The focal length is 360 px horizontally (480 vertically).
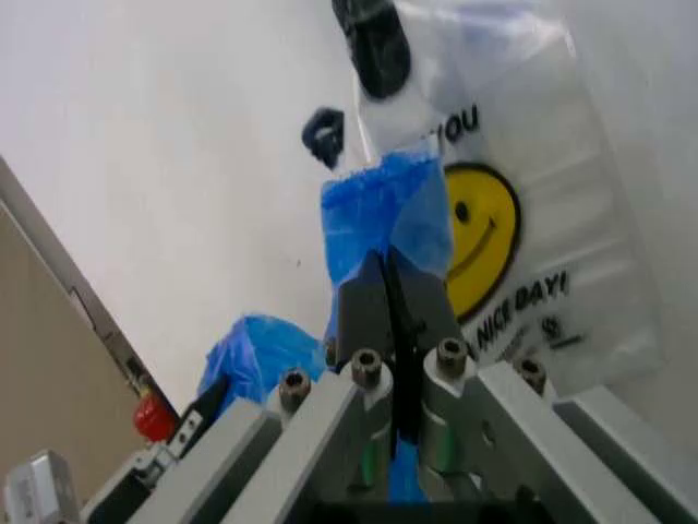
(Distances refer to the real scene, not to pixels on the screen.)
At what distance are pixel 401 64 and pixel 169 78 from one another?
343mm

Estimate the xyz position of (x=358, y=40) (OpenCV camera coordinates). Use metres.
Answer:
(0.013, -0.163, 0.348)

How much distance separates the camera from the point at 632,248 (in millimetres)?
335

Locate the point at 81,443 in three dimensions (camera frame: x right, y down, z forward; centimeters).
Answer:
(-136.3, 70.3, 181.8)

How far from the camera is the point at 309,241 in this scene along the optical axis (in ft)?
1.657

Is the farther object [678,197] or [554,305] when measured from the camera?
[554,305]

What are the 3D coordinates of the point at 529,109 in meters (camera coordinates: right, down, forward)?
(0.164, -0.101, 0.313)

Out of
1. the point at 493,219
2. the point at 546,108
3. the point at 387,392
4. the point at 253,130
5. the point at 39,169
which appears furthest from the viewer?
the point at 39,169

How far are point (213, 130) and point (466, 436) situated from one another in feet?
1.653

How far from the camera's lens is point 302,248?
51.6cm

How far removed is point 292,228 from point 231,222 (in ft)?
0.370

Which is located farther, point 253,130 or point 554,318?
point 253,130

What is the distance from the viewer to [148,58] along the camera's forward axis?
50.2 cm

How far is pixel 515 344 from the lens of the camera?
0.384m

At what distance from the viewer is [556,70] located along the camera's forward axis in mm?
289

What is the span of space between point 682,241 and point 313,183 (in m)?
0.385

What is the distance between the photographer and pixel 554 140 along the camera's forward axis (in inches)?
12.42

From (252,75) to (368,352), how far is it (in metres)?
0.426

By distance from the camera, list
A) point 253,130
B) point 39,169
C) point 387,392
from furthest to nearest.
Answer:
point 39,169 > point 253,130 > point 387,392

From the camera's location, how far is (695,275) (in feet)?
1.073

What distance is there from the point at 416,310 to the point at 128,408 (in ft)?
7.801

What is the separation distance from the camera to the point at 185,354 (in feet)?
2.475

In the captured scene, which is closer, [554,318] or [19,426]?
[554,318]
